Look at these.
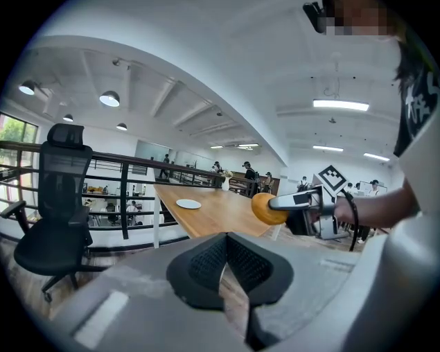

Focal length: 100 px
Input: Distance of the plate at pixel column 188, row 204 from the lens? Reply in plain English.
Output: Looks like 2.1 ft.
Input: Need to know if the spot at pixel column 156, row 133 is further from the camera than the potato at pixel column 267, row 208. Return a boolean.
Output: True
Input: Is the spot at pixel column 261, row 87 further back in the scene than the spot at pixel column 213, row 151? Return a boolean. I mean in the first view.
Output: False
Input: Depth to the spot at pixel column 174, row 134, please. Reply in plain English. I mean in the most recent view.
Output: Maybe 19.8 ft.
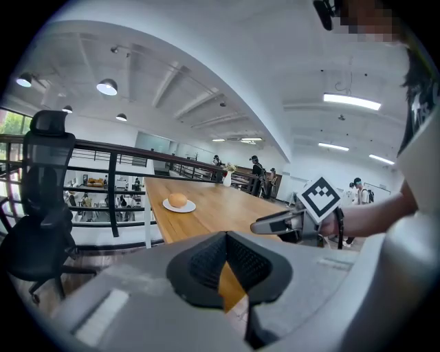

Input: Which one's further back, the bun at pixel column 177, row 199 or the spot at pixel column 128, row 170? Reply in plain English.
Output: My answer is the spot at pixel column 128, row 170.
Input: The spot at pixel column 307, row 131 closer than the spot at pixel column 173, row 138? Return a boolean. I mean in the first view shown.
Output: True
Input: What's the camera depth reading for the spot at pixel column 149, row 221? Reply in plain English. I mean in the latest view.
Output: 2.7 ft or so.
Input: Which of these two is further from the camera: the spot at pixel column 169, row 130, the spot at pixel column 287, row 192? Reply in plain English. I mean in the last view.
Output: The more distant is the spot at pixel column 169, row 130.
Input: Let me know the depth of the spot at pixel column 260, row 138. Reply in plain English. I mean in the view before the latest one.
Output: 8.4 ft, roughly.
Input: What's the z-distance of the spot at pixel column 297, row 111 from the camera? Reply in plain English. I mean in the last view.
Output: Somewhere near 8.6 ft.
